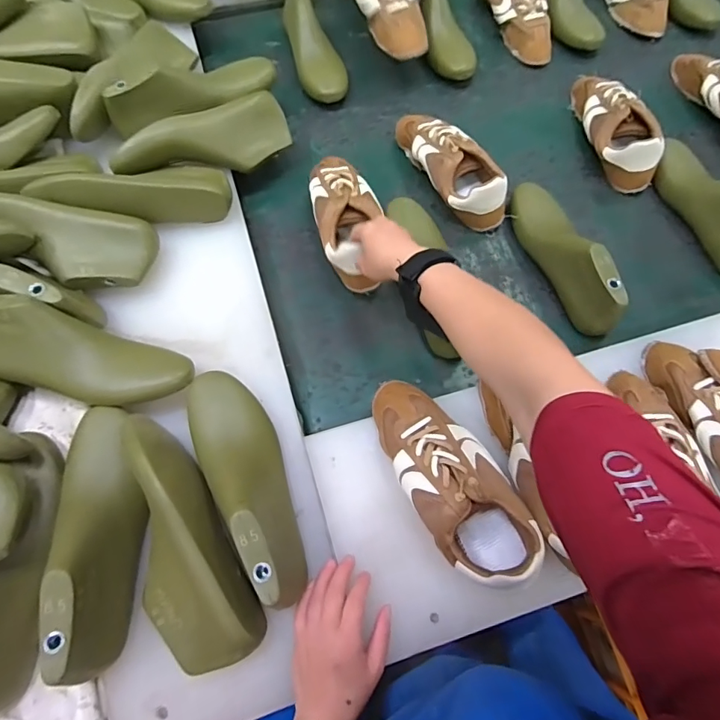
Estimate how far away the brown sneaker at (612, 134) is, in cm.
73.3
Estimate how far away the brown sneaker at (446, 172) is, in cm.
69.7
